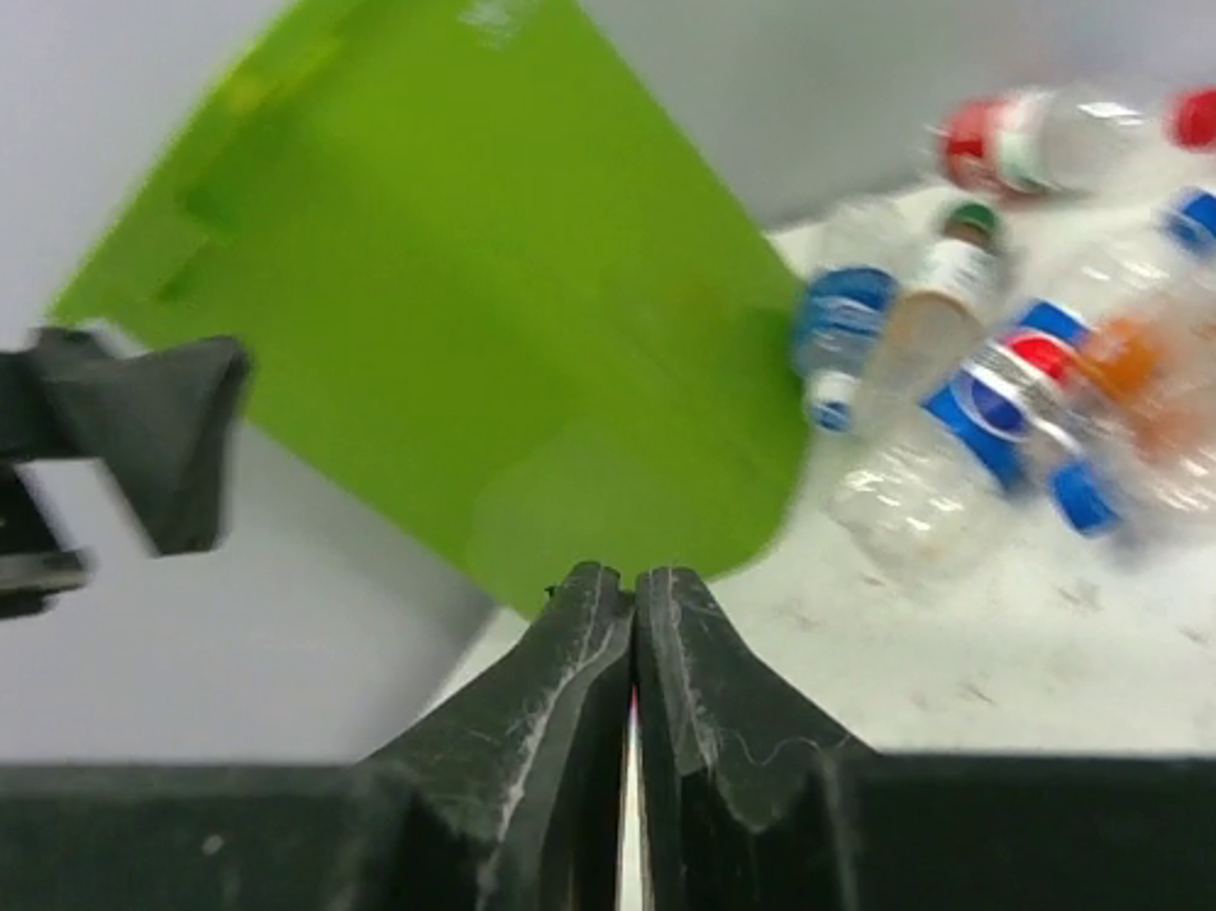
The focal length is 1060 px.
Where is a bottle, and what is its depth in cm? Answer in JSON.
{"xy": [987, 431], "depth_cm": 48.2}
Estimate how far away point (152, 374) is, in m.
0.310
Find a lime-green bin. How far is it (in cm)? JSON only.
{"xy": [435, 211], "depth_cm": 51.1}
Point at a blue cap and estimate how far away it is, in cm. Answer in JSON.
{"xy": [1205, 223], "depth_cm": 48.8}
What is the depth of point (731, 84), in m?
0.854
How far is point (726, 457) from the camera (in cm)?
61.2
